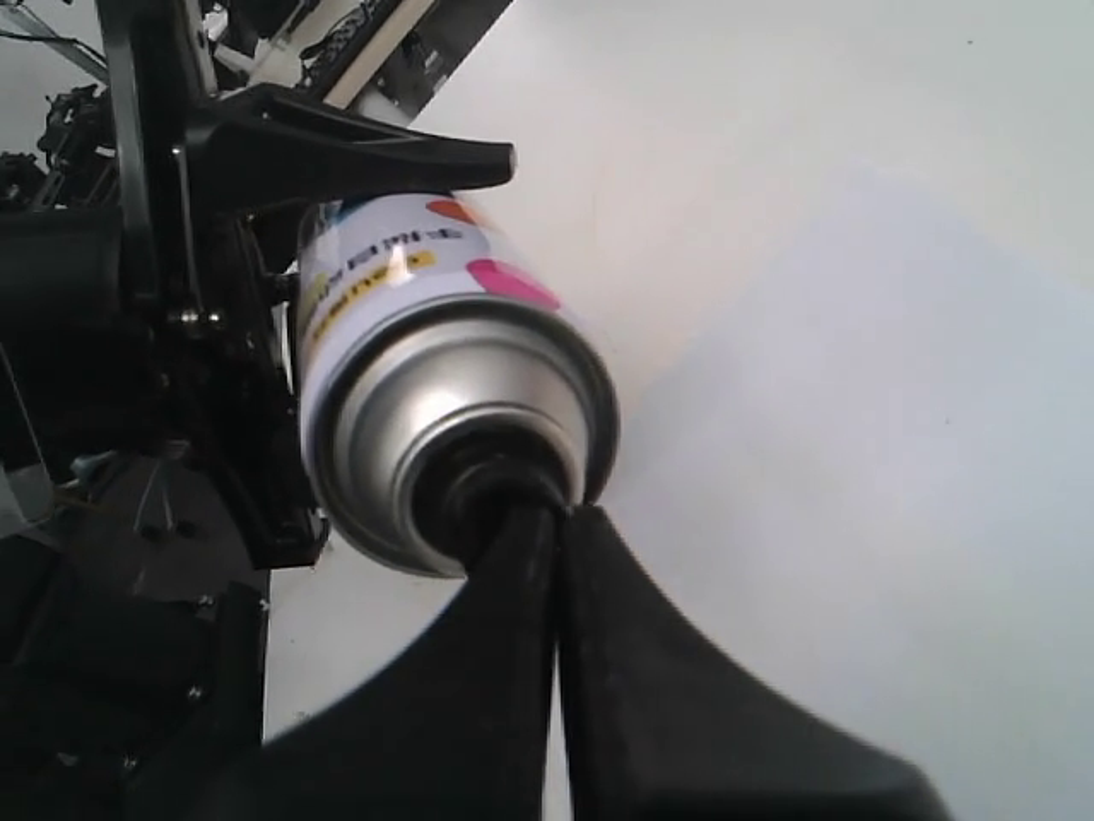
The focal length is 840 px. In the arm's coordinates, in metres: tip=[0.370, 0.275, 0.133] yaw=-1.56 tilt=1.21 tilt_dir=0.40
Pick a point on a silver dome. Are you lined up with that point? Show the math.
Silver dome: at (479, 471)
Going straight down, the gripper lands at: (992, 807)
Error right in the picture ≈ -0.004 m
Error up in the picture ≈ 0.020 m
Picture right, in the arm's axes = (cos(yaw), sin(yaw)) = (cos(-1.56), sin(-1.56)) = (0.011, -1.000)
Picture up, in the arm's axes = (-sin(yaw), cos(yaw)) = (1.000, 0.011)
Move = error right × picture right + error up × picture up = -0.004 × (0.011, -1.000) + 0.020 × (1.000, 0.011) = (0.020, 0.004) m
Target = tip + move = (0.370, 0.275) + (0.020, 0.004) = (0.390, 0.279) m
Length of the move = √(0.020² + 0.004²) = 0.02040 m
Lined up (within 0.02 m)? 0.02040 ≥ 0.02, so no
